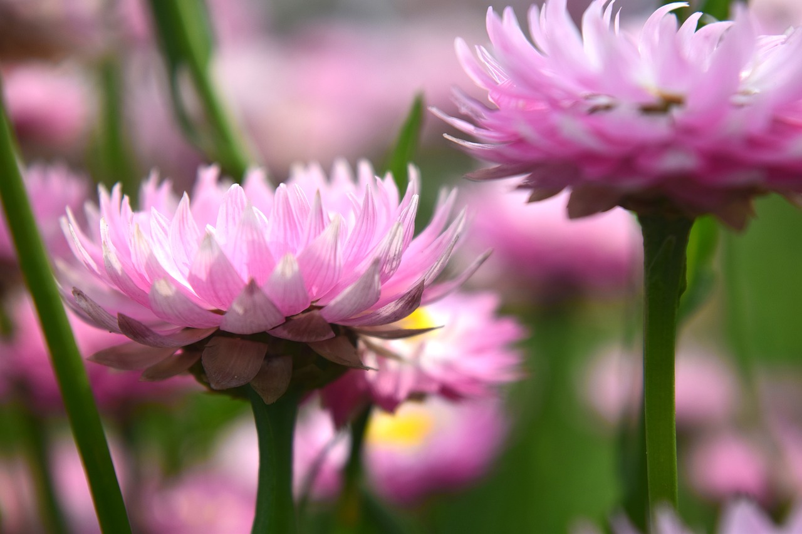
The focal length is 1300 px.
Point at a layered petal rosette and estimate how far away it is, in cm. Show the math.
Position in the image: (259, 274)
Edges: (70, 297), (452, 248)
Apparent size = √((452 - 70)² + (297 - 248)²) = 385 px
True size ≈ 3.2 cm
Distance = focal length × true size / apparent size = 1300 × 3.2 / 385 = 10.8 cm
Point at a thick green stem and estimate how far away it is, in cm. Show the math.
Position in the image: (662, 347)
Edges: (653, 513), (662, 217)
Apparent size = √((662 - 653)² + (513 - 217)²) = 296 px
True size ≈ 2.5 cm
Distance = focal length × true size / apparent size = 1300 × 2.5 / 296 = 11.0 cm
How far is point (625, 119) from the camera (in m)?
0.097
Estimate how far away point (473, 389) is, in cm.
13.5
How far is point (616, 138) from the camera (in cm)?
9.8
